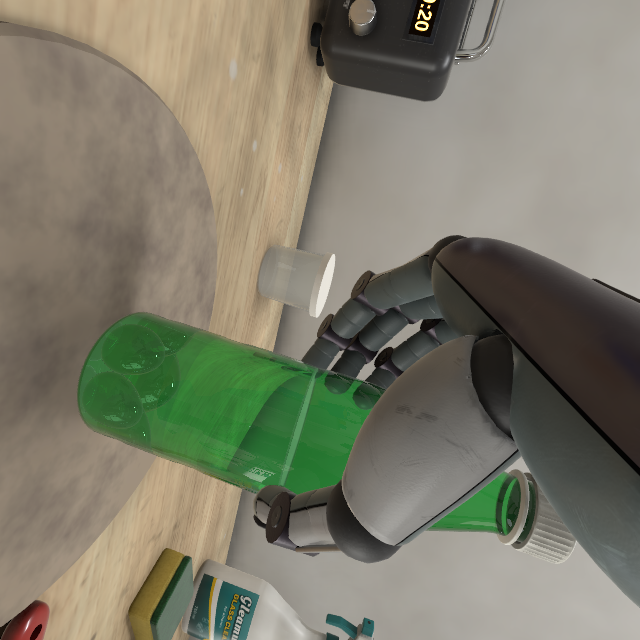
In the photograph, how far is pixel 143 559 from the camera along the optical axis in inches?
14.90

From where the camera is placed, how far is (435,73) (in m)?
0.40

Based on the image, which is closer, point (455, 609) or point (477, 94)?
point (477, 94)

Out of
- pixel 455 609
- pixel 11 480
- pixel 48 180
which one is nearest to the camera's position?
pixel 48 180

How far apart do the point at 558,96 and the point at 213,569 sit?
0.82 m

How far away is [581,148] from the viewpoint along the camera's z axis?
52.5 centimetres

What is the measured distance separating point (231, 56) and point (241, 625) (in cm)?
68.0

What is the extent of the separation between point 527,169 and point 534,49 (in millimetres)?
149

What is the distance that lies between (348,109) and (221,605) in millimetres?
737

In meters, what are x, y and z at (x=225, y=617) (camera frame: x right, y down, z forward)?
(-0.134, 0.423, 0.557)

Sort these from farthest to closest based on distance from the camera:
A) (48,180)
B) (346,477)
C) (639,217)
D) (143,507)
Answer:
(639,217)
(143,507)
(48,180)
(346,477)

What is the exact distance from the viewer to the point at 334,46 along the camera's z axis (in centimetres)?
41.0

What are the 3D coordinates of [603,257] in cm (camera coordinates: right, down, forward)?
(39.4, -8.7, 54.5)

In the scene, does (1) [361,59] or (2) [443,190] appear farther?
(2) [443,190]

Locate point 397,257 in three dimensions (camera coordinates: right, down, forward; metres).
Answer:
(0.118, -0.095, 0.599)

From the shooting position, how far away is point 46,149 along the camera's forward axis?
14.6cm

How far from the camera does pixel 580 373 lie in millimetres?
62

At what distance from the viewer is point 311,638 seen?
56.1 centimetres

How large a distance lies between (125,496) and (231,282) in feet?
0.69

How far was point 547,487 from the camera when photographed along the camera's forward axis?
64mm

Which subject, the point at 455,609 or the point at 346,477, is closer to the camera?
the point at 346,477

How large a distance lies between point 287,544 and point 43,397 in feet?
0.43

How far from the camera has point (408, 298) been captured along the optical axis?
0.15 metres
